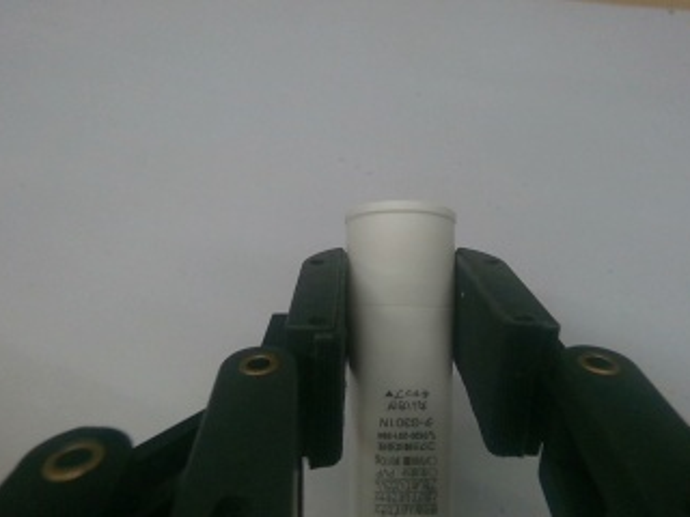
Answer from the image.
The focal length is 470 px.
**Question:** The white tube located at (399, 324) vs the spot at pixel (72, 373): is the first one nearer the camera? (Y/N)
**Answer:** Y.

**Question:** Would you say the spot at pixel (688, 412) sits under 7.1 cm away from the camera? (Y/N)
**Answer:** N.

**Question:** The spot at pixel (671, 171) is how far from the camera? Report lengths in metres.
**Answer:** 0.174 m.

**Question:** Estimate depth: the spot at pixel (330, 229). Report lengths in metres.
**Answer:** 0.173 m.

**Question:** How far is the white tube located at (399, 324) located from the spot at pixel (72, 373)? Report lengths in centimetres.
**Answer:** 11.5 cm.

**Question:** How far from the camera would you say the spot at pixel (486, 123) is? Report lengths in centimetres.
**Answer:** 20.1 cm.

